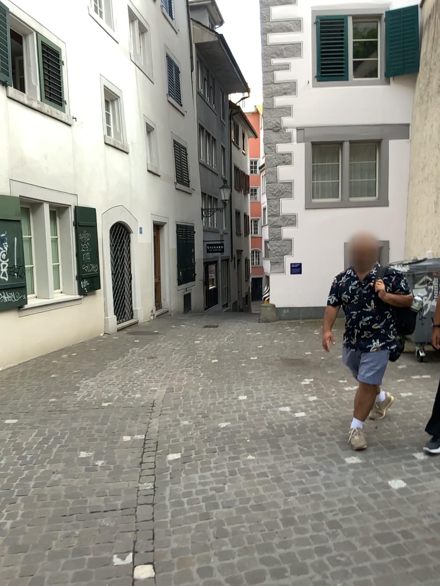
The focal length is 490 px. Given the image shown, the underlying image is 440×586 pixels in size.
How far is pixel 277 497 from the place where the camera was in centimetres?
298

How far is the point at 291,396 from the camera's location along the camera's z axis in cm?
497

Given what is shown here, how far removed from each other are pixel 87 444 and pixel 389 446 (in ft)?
7.99

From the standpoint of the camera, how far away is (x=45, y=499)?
3152mm

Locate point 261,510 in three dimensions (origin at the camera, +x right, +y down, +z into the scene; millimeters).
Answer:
(245, 1303, 2834)

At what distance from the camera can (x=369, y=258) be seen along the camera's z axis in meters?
3.70

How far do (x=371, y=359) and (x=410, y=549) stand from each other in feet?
5.22

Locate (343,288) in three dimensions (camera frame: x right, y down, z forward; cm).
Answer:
(98, 1, 385)

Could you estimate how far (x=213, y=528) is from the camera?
268cm

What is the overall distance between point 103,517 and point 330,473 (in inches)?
57.8

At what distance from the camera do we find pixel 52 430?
4.47 metres

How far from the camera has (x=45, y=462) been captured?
3752 mm

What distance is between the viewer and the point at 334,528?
2.58m

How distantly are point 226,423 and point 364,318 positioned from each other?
1598mm

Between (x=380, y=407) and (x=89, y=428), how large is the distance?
2.63 metres

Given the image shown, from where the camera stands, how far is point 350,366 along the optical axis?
3.77 metres

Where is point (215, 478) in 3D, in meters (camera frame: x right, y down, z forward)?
(-0.02, 1.31, 3.33)
